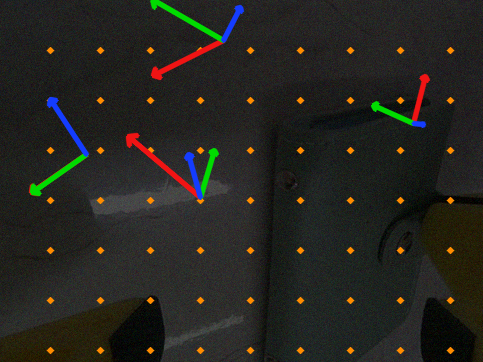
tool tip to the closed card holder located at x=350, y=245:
0.05 m.
